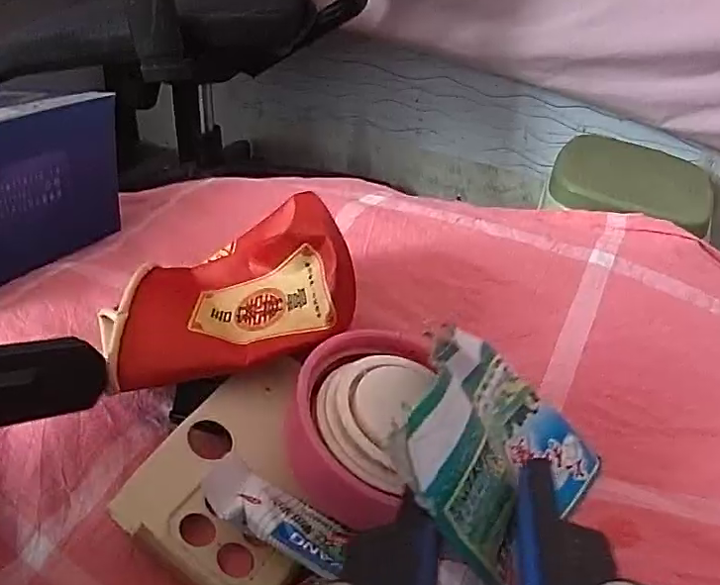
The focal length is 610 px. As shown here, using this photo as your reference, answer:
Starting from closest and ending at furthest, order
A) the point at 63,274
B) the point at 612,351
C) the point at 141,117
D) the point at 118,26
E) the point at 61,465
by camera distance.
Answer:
1. the point at 61,465
2. the point at 612,351
3. the point at 63,274
4. the point at 118,26
5. the point at 141,117

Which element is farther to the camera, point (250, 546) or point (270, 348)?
point (270, 348)

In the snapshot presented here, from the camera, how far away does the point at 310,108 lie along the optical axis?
1237 millimetres

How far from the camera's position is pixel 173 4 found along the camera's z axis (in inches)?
23.98

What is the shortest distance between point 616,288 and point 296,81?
44.00 inches

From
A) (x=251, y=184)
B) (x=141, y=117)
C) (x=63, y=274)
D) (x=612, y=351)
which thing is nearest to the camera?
(x=612, y=351)

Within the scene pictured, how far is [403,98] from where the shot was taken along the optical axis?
1109 mm

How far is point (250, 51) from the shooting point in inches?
28.42

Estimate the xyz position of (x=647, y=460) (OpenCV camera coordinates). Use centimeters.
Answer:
(8.3, 5.0, 15.9)

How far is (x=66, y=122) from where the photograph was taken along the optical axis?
10.19 inches

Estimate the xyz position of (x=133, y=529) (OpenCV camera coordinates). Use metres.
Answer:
(-0.058, 0.056, 0.135)

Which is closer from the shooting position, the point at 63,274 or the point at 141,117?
the point at 63,274

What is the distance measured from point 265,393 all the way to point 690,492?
0.415 feet

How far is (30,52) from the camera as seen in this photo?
65.4 cm

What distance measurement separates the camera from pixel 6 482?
0.155 metres

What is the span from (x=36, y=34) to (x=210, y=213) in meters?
0.597

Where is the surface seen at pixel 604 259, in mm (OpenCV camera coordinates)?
(97, -14, 230)

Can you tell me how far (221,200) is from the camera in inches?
11.51

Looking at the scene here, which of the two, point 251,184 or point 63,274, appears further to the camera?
point 251,184

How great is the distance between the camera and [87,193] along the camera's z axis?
28.3cm

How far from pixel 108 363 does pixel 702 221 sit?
0.742 meters

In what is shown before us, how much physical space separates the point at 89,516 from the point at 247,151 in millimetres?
1230

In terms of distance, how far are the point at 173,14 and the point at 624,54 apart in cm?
63.1
